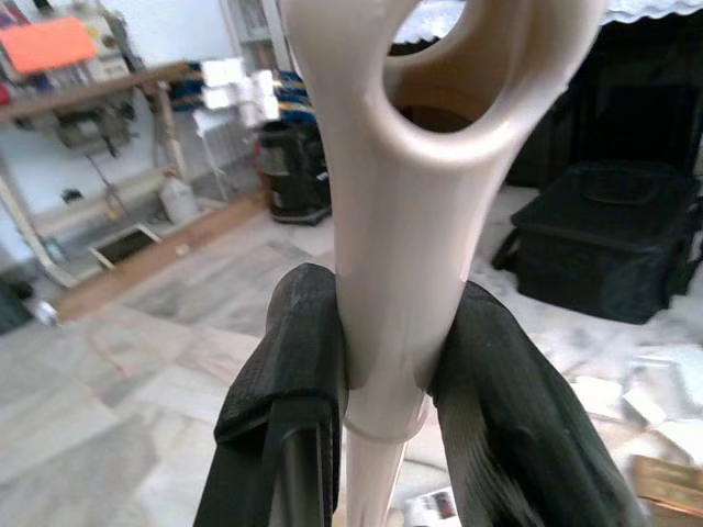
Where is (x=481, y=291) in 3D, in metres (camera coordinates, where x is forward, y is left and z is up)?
(0.090, -0.025, -0.006)

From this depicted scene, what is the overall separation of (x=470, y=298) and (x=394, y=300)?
0.023 m

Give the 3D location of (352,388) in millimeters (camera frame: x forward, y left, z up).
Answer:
(91, 1, -26)

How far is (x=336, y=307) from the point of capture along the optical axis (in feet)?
0.270

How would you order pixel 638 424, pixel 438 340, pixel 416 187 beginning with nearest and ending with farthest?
pixel 416 187 → pixel 438 340 → pixel 638 424

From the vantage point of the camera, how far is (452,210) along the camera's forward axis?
6.0 centimetres

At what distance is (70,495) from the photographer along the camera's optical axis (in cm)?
96.4

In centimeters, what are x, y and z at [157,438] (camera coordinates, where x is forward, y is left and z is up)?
(105.6, 46.6, -42.3)

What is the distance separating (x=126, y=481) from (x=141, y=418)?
17.4cm

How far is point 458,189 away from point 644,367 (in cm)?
115.4

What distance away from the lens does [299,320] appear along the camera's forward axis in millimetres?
76

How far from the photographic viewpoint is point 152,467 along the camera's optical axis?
990 mm

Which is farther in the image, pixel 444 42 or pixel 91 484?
pixel 91 484

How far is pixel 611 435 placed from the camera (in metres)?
0.880

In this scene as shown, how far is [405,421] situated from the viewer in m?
0.100

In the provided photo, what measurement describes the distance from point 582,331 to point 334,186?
1.208 metres

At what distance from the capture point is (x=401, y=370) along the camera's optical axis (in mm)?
82

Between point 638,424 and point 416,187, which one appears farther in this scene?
point 638,424

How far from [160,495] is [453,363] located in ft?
3.478

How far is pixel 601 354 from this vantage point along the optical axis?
1041 mm

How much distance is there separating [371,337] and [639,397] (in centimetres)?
103.1

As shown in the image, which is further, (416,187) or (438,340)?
(438,340)

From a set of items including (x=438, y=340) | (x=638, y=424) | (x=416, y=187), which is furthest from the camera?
(x=638, y=424)
